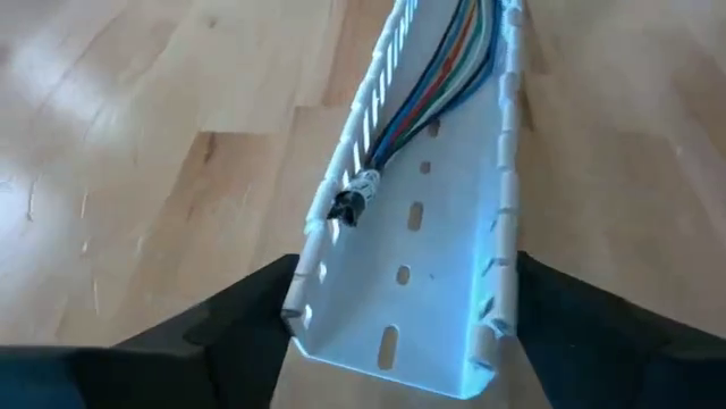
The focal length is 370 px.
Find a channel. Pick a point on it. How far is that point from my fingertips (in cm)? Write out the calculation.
Where the fingertips would meet: pixel (399, 272), depth ≈ 11.0 cm
Channel: pixel (437, 227), depth ≈ 14.4 cm
Ahead = object depth − fingertip depth = 14.4 − 11.0 = 3.4 cm
Right of the fingertips ≈ 1.8 cm
Down from the fingertips ≈ -1.1 cm
Total distance = √(ahead² + right² + down²) = √(3.4² + 1.8² + (-1.1)²) = 4.0 cm
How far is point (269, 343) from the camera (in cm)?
8.3
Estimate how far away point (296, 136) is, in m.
0.177
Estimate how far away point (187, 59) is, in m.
0.215
